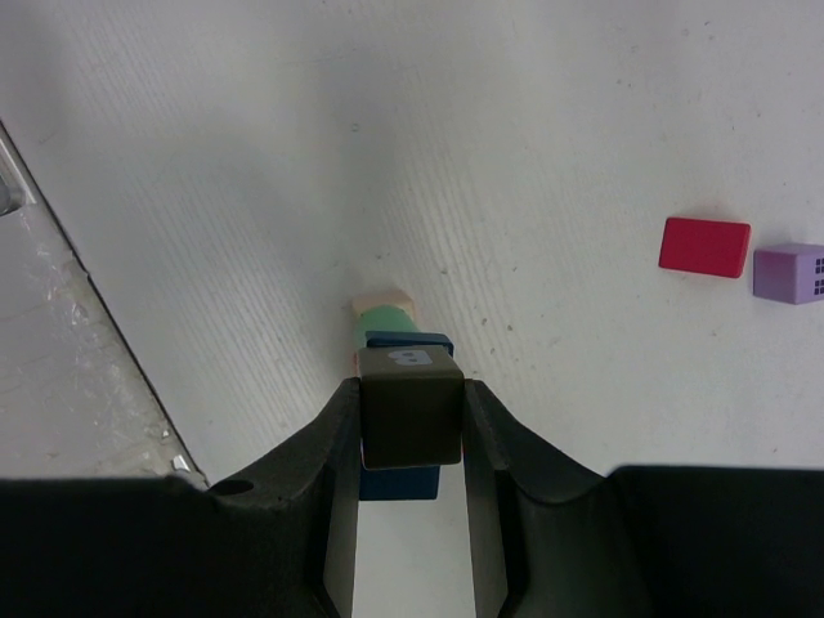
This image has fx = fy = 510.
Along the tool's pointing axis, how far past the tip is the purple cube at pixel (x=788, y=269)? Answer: Around 4.8 inches forward.
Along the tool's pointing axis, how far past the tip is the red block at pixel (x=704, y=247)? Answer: Around 5.0 inches forward.
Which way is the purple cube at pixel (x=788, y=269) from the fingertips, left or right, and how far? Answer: Roughly 8.3 inches right for the purple cube at pixel (x=788, y=269).
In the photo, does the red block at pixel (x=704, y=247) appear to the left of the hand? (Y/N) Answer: N
